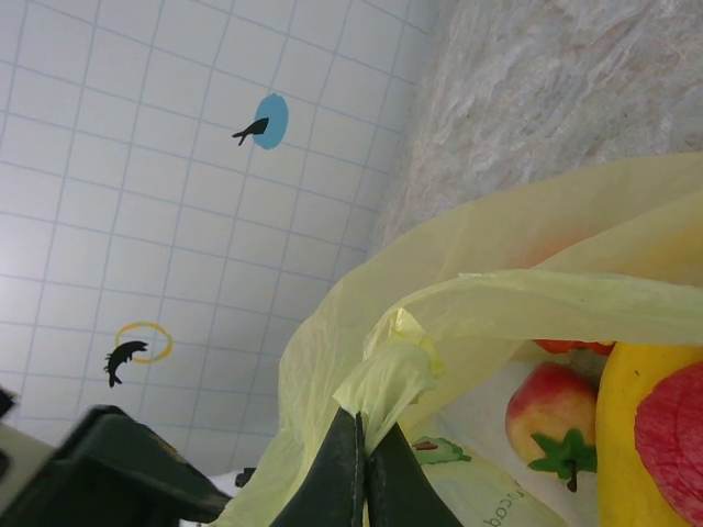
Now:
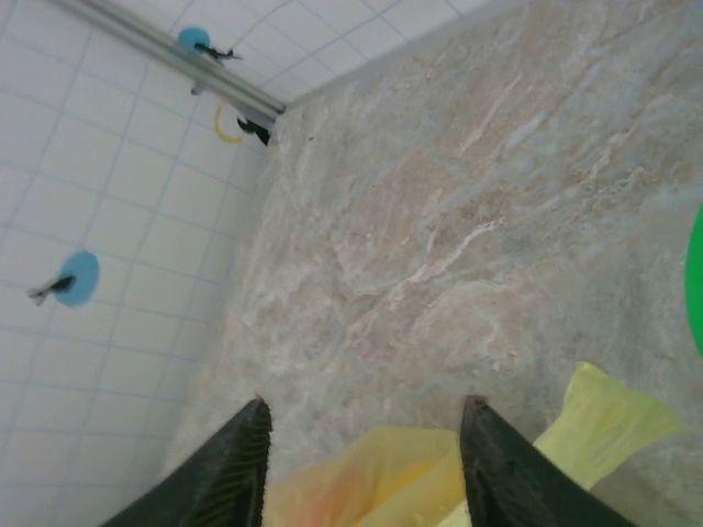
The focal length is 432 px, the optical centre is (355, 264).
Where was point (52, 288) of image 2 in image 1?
[249, 129]
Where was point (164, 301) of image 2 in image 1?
[346, 148]
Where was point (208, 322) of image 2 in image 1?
[387, 172]
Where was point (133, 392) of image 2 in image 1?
[321, 237]
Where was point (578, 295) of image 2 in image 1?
out of view
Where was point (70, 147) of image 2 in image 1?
out of view
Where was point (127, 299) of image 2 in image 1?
[313, 143]
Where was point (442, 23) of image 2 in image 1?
out of view
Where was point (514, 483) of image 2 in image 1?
on the gripper
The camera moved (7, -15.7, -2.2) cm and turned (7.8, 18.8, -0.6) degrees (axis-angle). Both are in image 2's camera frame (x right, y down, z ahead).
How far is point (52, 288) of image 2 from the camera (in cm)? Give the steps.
Same point in image 1: (249, 129)
Lens distortion: small
Corrected for the turn = (249, 129) rotated by (-7.8, -18.8, 0.6) degrees = (88, 175)
Parallax in y = 175 − 288 = -113 px
Pixels from centre = 175 − 264 = -89 px
Depth = (focal length × move down − pixels from centre × move ahead) ÷ parallax = (432 × (-15.7) − (-89) × (-2.2)) ÷ (-113) = (-6782.4 − 195.8) ÷ (-113) = -6978.2 ÷ (-113) = 61.8 cm
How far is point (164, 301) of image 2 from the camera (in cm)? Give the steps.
Same point in image 1: (346, 148)
Lens distortion: small
Corrected for the turn = (346, 148) rotated by (-7.8, -18.8, 0.6) degrees = (201, 204)
Parallax in y = 204 − 301 = -97 px
Pixels from centre = 204 − 264 = -60 px
Depth = (focal length × move down − pixels from centre × move ahead) ÷ parallax = (432 × (-15.7) − (-60) × (-2.2)) ÷ (-97) = (-6782.4 − 132) ÷ (-97) = -6914.4 ÷ (-97) = 71.3 cm
